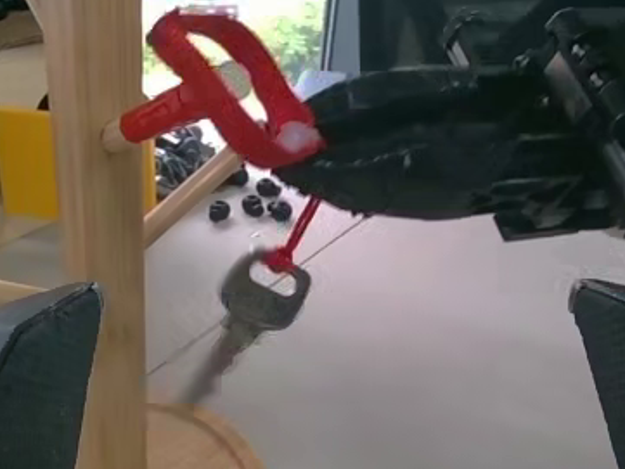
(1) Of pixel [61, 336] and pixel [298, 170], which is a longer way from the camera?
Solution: pixel [298, 170]
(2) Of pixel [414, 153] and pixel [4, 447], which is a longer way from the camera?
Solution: pixel [414, 153]
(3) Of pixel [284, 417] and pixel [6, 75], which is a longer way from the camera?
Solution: pixel [6, 75]
